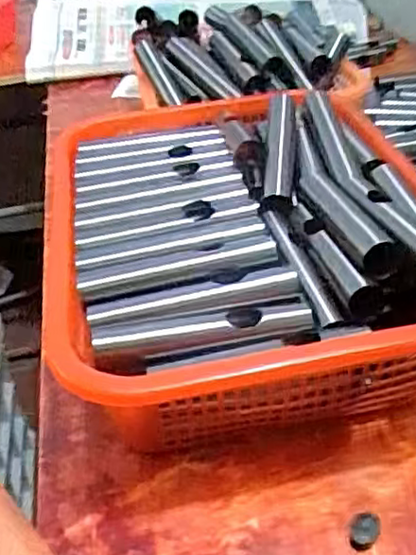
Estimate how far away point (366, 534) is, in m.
0.38
